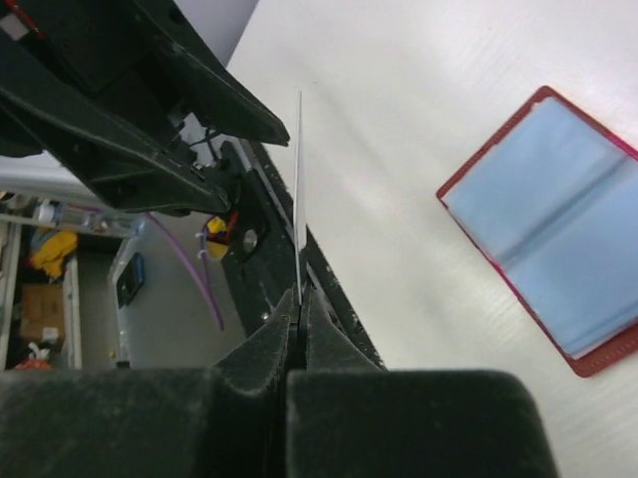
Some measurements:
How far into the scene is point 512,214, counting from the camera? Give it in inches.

10.4 inches

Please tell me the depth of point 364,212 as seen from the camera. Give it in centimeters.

37.5 centimeters

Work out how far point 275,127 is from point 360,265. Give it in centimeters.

19.5 centimeters

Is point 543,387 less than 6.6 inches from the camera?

nope

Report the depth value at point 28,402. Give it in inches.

1.3 inches

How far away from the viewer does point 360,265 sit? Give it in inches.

14.5 inches

